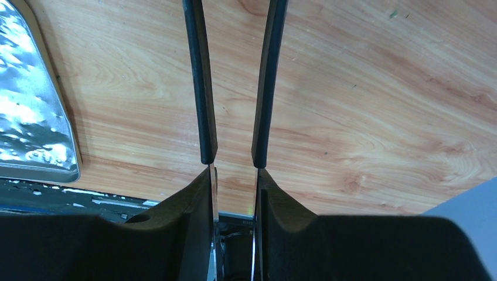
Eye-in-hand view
Measured from the fingertips, the shiny silver tray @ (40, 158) is 0.209m away.
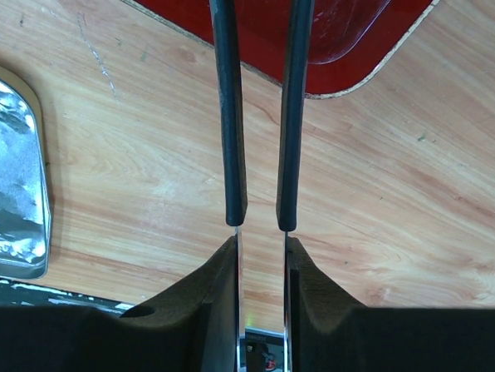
Measured from the fingertips, the red tray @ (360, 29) is 0.107m away.
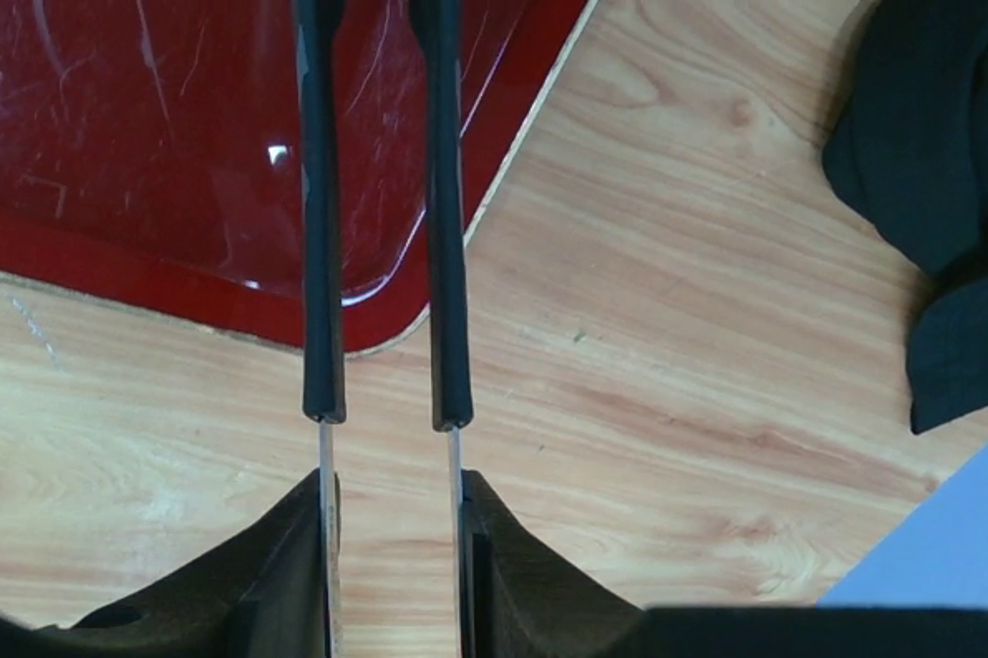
Measured from the fingertips, the red tray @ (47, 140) is 0.126m away.
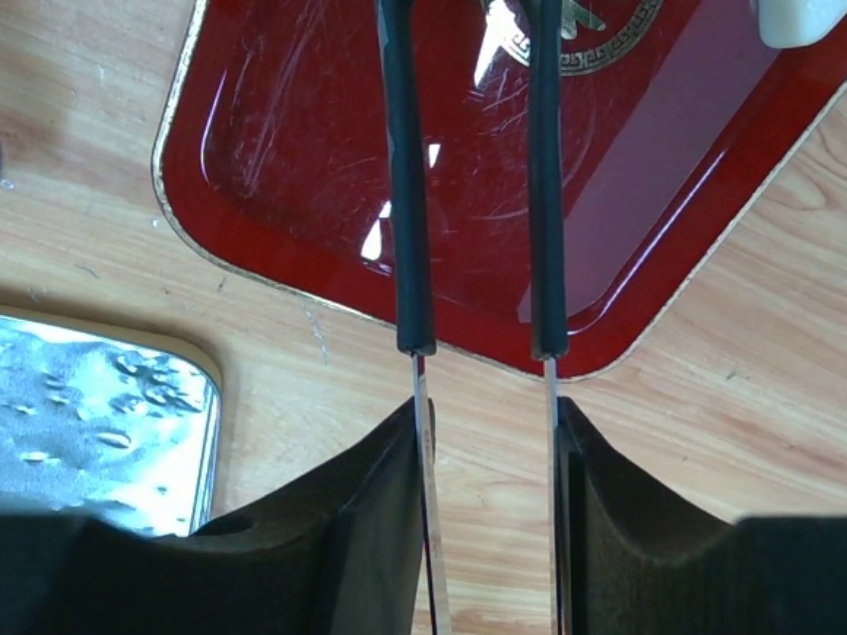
Measured from the fingertips, the red tray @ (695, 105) is 0.127m away.
